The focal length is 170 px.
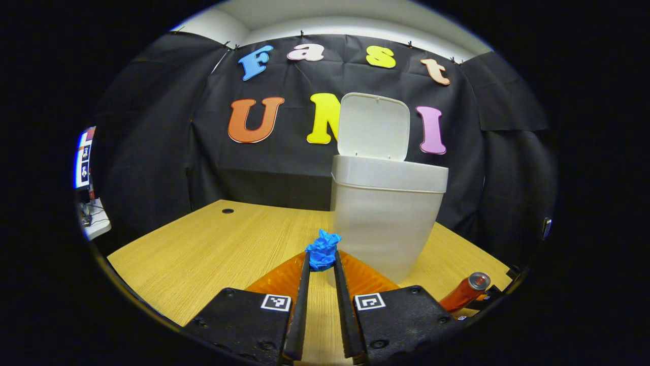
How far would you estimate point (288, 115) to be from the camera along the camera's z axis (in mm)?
708

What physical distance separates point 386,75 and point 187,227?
47.49 inches

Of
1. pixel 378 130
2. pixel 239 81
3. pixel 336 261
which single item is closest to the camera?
pixel 336 261

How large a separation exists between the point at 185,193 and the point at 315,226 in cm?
77.1

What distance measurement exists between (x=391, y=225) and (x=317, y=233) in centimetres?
33.4

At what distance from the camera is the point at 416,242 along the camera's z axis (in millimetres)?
222

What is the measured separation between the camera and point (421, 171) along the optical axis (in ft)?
0.62

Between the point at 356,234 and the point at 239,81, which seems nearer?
the point at 356,234

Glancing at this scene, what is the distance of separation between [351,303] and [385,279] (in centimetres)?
3.7

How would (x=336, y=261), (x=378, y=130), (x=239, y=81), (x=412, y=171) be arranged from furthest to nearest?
(x=239, y=81)
(x=378, y=130)
(x=412, y=171)
(x=336, y=261)

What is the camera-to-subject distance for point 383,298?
0.06 m

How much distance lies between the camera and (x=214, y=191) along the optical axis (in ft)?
2.52

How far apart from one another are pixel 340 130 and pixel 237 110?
66.2 centimetres

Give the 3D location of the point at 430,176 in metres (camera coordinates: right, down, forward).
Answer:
(0.153, -0.016, 0.191)

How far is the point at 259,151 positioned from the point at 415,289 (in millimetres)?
805

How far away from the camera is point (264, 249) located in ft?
1.23

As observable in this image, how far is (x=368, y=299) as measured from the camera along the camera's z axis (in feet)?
0.21

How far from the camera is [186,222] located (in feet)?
1.31

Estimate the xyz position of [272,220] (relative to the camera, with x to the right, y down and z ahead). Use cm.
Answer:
(-18.0, 14.0, 55.9)

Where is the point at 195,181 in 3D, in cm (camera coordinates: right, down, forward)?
(-73.0, -3.7, 72.7)

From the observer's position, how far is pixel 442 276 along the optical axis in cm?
25.3

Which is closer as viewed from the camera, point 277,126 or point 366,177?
point 366,177
